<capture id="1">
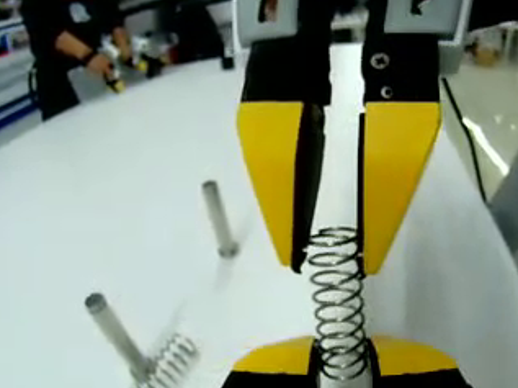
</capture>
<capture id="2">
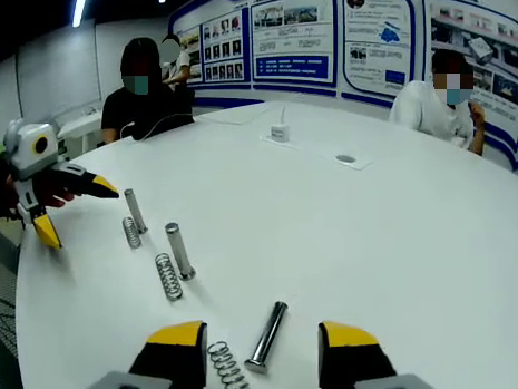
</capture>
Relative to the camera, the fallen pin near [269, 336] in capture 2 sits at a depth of 14.1 cm.
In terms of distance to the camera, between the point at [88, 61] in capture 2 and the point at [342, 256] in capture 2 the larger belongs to the point at [88, 61] in capture 2.
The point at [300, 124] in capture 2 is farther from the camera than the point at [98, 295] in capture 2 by 53.6 cm.
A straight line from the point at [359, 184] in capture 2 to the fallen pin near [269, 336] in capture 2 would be 28.6 cm long.
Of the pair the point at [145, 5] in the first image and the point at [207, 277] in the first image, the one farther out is the point at [145, 5] in the first image.
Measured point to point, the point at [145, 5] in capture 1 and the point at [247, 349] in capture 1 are 260.2 cm apart.
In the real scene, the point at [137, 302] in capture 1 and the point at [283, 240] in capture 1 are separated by 17.5 cm, point to point.
